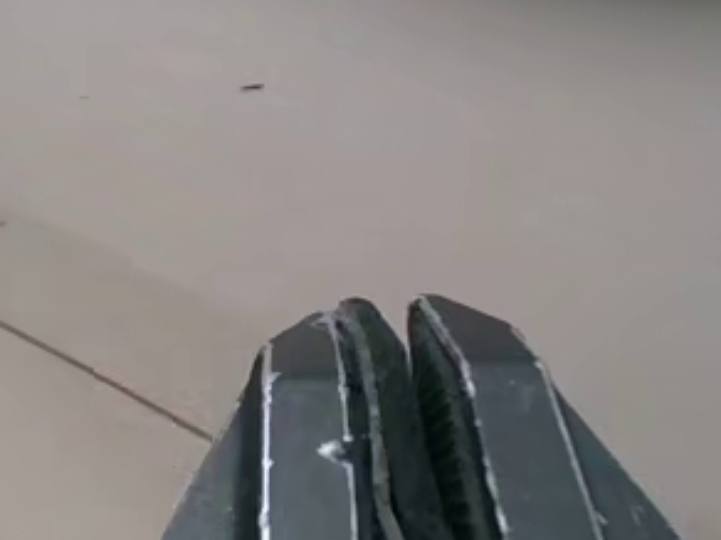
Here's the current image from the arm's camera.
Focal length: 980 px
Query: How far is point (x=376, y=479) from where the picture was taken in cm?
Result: 6.9
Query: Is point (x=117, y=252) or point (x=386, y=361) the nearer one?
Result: point (x=386, y=361)
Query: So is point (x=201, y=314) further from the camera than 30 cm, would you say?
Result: Nope.
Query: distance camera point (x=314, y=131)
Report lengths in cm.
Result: 16.6
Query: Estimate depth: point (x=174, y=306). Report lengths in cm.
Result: 15.0
